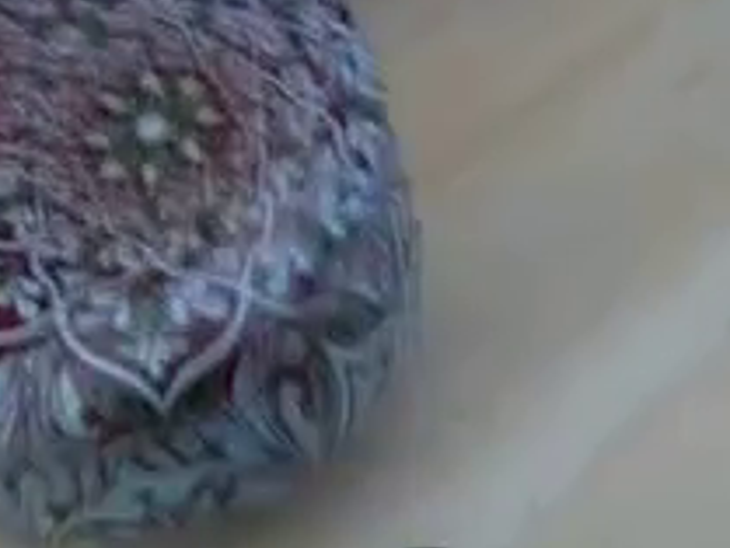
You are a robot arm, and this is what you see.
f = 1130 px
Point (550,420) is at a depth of 13 centimetres.
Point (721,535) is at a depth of 12 centimetres.
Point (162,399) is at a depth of 10 centimetres.
